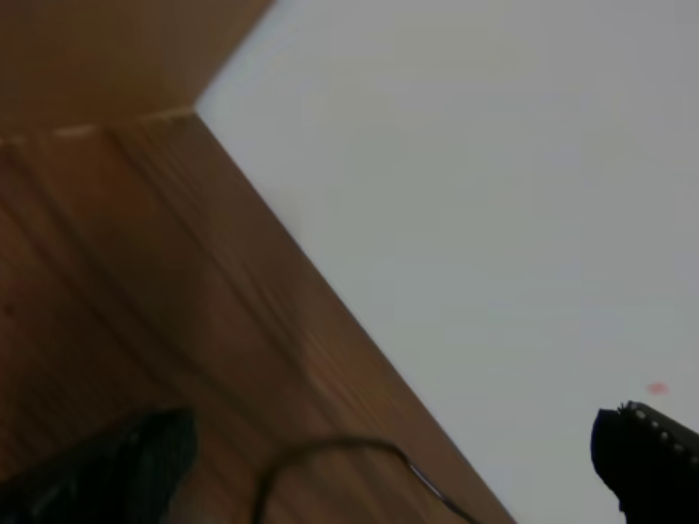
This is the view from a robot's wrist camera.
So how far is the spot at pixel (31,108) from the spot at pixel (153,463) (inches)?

9.3 inches

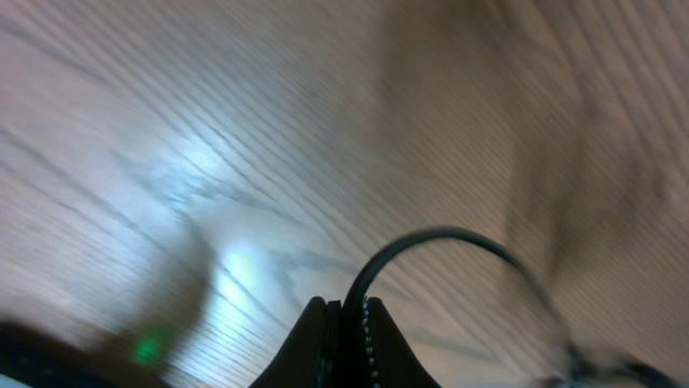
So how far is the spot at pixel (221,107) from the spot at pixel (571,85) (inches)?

8.9 inches

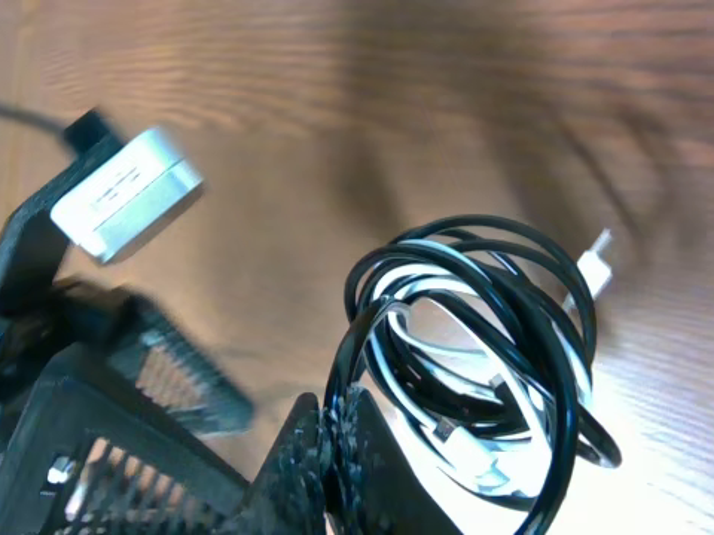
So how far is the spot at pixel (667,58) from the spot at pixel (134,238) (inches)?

10.0 inches

